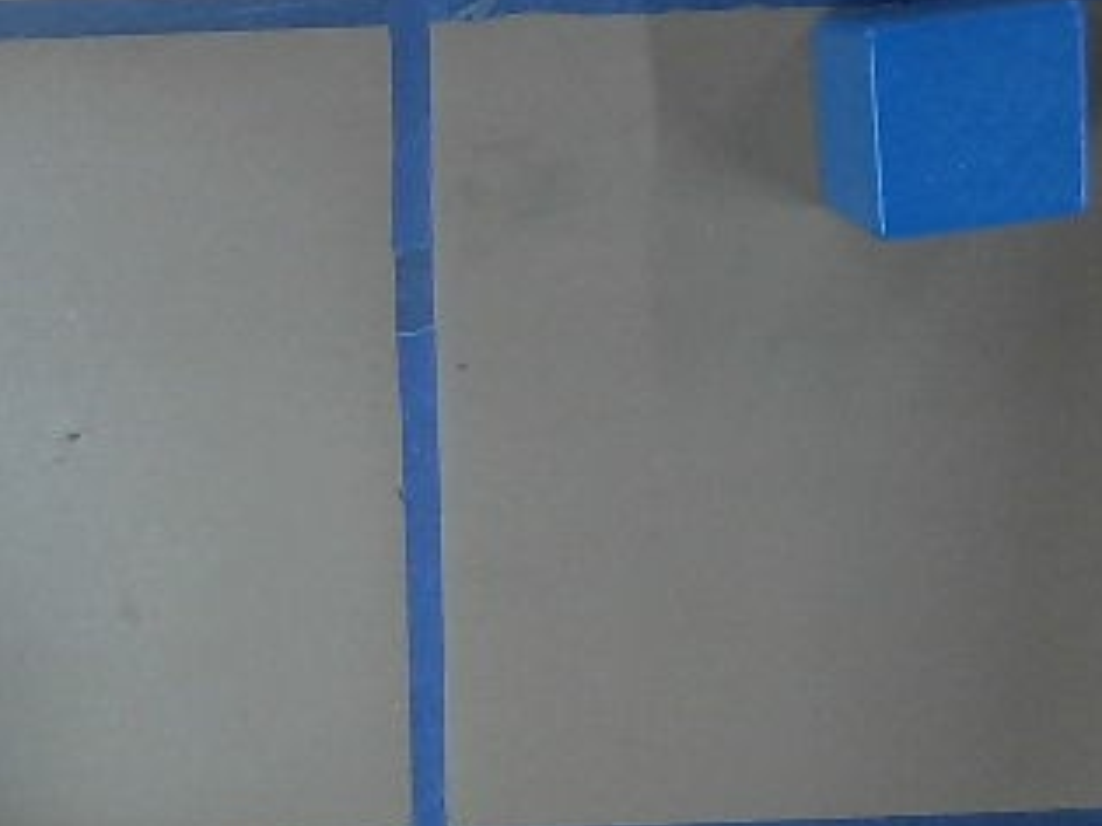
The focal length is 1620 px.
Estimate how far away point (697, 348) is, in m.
0.434
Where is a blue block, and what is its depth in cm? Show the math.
Pixel: (953, 106)
Edge pixels: (821, 125), (1086, 109)
Size in pixels = √((1086 - 821)² + (125 - 109)²) = 265 px
Real size ≈ 6.1 cm
Depth = focal length × real size / size in pixels = 1620 × 6.1 / 265 = 37.3 cm
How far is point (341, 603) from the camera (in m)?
0.453
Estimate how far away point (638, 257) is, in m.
0.426
